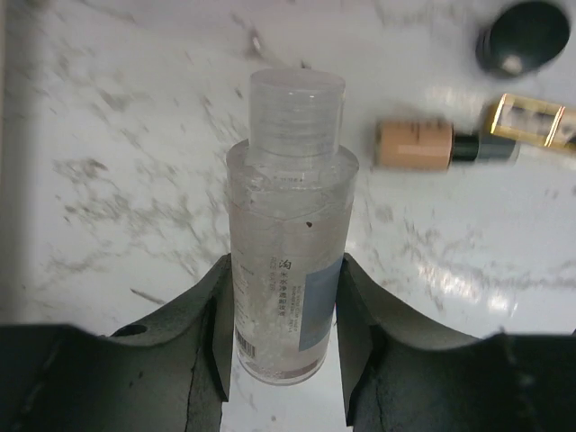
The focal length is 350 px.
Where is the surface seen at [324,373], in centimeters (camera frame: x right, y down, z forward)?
(2.9, 14.4, 32.3)

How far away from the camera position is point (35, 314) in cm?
39.1

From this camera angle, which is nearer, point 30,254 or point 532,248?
point 532,248

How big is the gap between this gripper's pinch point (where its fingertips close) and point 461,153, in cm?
15.7

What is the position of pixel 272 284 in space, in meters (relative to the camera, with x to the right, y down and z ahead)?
(-0.007, 0.021, 0.112)

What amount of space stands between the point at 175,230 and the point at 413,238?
213mm

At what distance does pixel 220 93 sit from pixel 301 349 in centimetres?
23.9

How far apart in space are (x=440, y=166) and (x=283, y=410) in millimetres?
267

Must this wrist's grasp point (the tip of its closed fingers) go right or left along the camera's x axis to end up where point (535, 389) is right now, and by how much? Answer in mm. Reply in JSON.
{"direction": "right", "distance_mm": 25}

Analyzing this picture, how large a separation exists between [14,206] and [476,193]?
0.444 metres

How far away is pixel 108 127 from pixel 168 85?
7.4cm

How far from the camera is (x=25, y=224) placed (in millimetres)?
371

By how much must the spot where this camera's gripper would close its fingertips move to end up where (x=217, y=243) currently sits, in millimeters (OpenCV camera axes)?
(-68, 5, 174)

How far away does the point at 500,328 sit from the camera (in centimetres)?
28.1

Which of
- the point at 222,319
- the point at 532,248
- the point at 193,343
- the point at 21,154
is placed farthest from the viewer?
the point at 21,154

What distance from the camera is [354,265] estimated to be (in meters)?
0.129

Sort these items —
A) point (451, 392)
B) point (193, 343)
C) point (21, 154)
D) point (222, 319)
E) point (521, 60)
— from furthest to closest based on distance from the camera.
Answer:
point (21, 154) > point (521, 60) > point (222, 319) > point (193, 343) > point (451, 392)

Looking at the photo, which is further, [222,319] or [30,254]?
[30,254]

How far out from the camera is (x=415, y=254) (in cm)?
28.6

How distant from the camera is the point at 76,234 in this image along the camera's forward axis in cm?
35.9

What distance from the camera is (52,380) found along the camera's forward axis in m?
0.038

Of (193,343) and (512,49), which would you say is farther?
(512,49)

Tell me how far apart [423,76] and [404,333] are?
0.799 ft

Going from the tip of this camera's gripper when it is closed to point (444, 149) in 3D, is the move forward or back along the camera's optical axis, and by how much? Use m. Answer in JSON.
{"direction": "forward", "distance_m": 0.084}

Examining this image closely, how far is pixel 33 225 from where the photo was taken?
36.9 centimetres

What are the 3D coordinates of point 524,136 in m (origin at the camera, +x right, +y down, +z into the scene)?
(0.156, -0.055, 0.236)

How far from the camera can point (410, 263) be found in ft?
0.946
